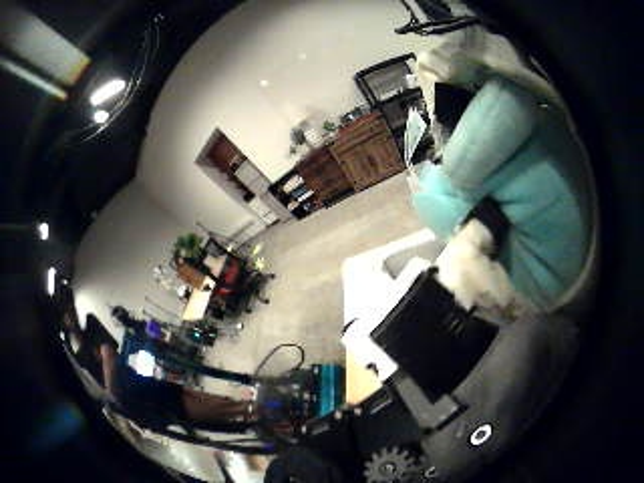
What's the depth to pixel (218, 224)? Reply in plain English.
The range from the camera to pixel (218, 224) is 3.5 m.
How much farther off is pixel (343, 192) than pixel (316, 266)? Reply in plain English.
The depth gap between pixel (316, 266) and the farther pixel (343, 192) is 0.6 m.
Less than 1 m from the camera: is that where pixel (258, 274) is?
No
Which lies at the greater depth: pixel (208, 204) or pixel (318, 343)? Reply in plain English.
Out of pixel (208, 204) and pixel (318, 343), the one further from the camera is pixel (208, 204).
Let me know the depth of pixel (308, 337). Reply in plain English.
The depth at pixel (308, 337) is 1.3 m.
Distance from pixel (343, 192) to pixel (308, 337)? Reply in plain English.
A string stretched from pixel (308, 337) to pixel (343, 192) would measure 2.1 m.
Give an estimate of the distance between pixel (208, 204) and pixel (218, 224). Reply in plain English.
The Euclidean distance from pixel (208, 204) to pixel (218, 224) measures 0.6 m.
Measure the straight-line distance from pixel (258, 274) to pixel (318, 343). Reply in plain English.
Straight-line distance, pixel (258, 274) to pixel (318, 343): 1.6 m.
